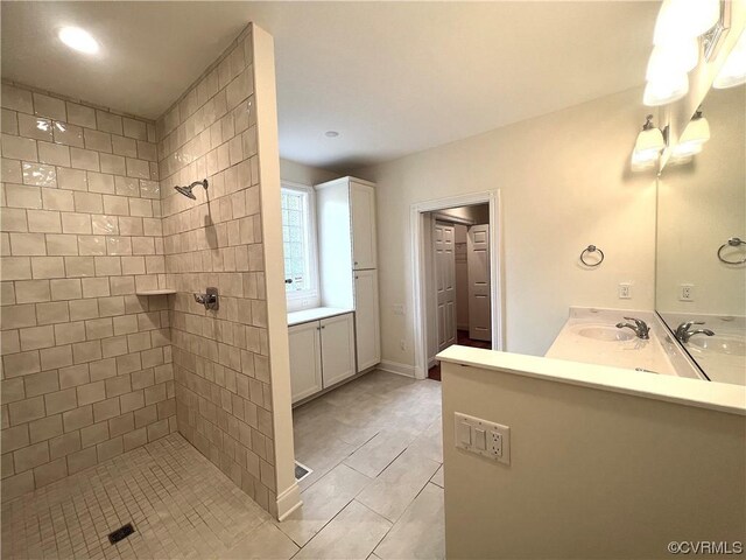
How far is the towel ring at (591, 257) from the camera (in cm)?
226.6
